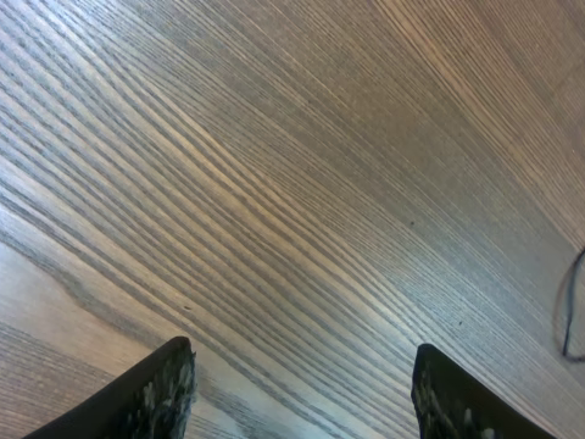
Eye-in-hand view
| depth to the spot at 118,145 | 8.4 in. |
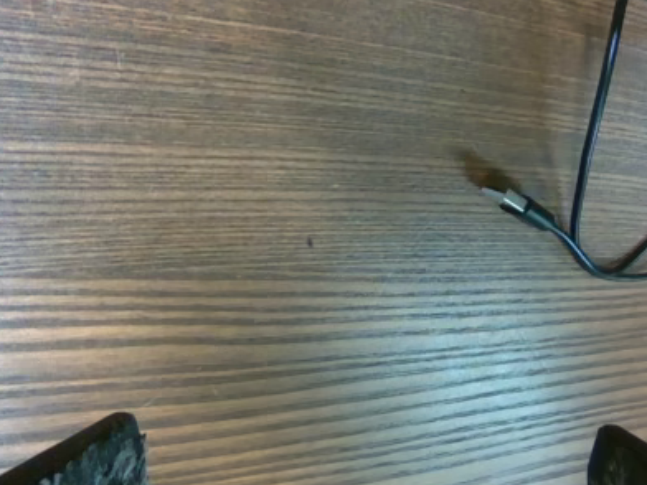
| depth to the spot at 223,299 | 6.9 in. |
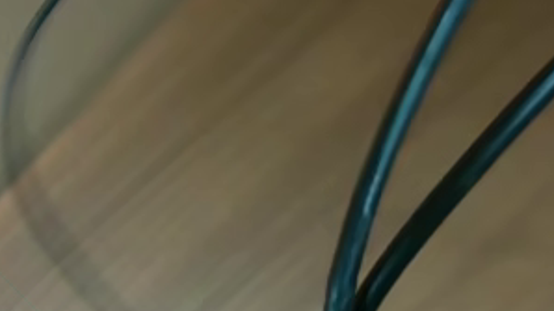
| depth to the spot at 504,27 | 17.1 in. |
